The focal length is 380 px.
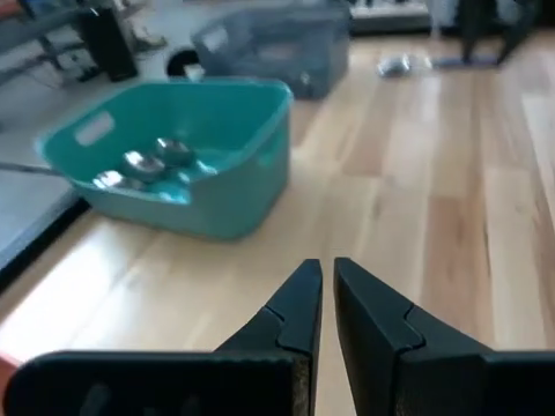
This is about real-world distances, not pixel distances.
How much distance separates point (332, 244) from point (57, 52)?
416.0cm

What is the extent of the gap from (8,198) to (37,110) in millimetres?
1276

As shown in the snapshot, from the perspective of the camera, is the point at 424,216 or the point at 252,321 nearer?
the point at 252,321

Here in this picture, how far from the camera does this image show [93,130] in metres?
0.38

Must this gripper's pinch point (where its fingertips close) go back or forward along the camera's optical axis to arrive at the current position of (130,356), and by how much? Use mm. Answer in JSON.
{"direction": "back", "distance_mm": 74}

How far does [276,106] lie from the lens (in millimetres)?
345

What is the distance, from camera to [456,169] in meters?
0.33

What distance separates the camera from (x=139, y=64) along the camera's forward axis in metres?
3.47

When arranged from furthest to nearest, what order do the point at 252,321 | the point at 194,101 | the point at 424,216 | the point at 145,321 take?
the point at 194,101
the point at 424,216
the point at 145,321
the point at 252,321

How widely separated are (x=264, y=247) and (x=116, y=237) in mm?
141

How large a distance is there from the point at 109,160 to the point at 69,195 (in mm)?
52

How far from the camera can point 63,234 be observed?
360 mm

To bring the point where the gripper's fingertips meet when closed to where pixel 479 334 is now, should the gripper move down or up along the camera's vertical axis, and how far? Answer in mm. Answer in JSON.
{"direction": "down", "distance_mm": 55}

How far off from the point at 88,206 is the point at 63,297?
0.370 ft

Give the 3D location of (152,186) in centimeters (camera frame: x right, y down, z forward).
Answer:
(-12.8, -2.2, 39.1)

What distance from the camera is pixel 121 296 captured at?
289 millimetres

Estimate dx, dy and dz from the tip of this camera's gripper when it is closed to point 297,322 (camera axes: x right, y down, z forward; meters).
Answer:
(-0.012, 0.000, -0.042)

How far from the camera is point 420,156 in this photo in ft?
1.16

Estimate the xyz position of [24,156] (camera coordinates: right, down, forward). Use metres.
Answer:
(-1.646, -0.335, 2.513)

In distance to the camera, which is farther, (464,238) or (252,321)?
(464,238)

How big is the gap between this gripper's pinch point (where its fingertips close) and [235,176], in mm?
172

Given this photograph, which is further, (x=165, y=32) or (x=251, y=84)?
(x=165, y=32)

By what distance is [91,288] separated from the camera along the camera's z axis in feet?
0.99

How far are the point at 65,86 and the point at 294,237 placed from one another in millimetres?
3897

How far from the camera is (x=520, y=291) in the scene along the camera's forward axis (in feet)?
0.75

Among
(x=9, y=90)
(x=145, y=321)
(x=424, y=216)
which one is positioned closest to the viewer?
(x=145, y=321)

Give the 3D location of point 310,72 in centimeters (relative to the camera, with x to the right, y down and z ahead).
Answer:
(4.1, -16.7, 46.1)
